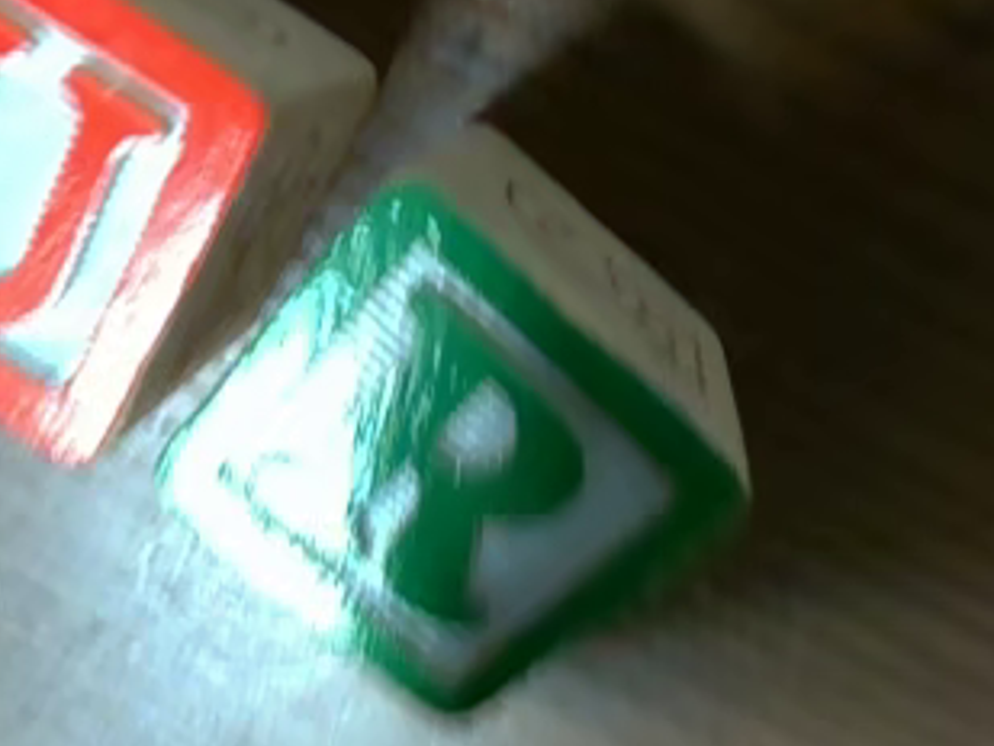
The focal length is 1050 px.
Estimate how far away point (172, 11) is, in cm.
6.6
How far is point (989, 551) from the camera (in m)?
0.094
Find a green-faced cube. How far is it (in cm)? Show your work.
Pixel: (458, 464)
Opposite edges: (300, 289), (641, 593)
Size in pixels = √((641 - 300)² + (593 - 289)²) = 457 px
Real size ≈ 3.0 cm
Distance from the camera = focal length · real size / size in pixels = 1050 · 3.0 / 457 = 6.9 cm
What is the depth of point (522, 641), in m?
0.072
